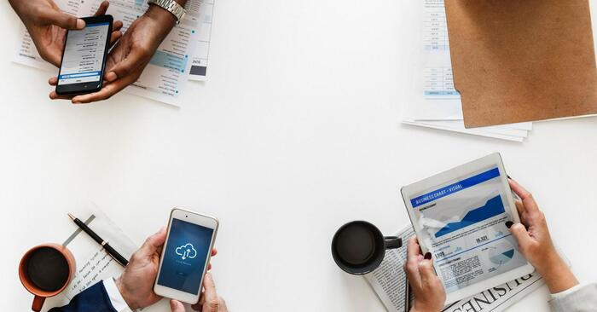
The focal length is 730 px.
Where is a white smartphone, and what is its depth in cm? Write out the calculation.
Location: (185, 255)
Opposite edges: (175, 298), (196, 212)
Apparent span = √((196 − 175)² + (298 − 212)²) = 89 px
True span ≈ 14.2 cm
Depth = focal length × true span / apparent span = 730 × 14.2 / 89 = 116.5 cm
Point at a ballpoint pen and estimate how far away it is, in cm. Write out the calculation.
Location: (100, 241)
Opposite edges: (68, 214), (126, 264)
Apparent span = √((126 − 68)² + (264 − 214)²) = 77 px
True span ≈ 12.5 cm
Depth = focal length × true span / apparent span = 730 × 12.5 / 77 = 118.5 cm
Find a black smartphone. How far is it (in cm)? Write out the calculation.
Location: (84, 57)
Opposite edges: (70, 94), (101, 15)
Apparent span = √((101 − 70)² + (94 − 15)²) = 85 px
True span ≈ 13.6 cm
Depth = focal length × true span / apparent span = 730 × 13.6 / 85 = 116.8 cm
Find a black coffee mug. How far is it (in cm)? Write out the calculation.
Location: (361, 247)
Opposite edges: (332, 251), (401, 240)
Apparent span = √((401 − 332)² + (251 − 240)²) = 70 px
True span ≈ 10.9 cm
Depth = focal length × true span / apparent span = 730 × 10.9 / 70 = 113.7 cm
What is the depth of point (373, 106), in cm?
119.4
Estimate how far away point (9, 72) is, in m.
1.215
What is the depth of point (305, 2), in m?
1.204
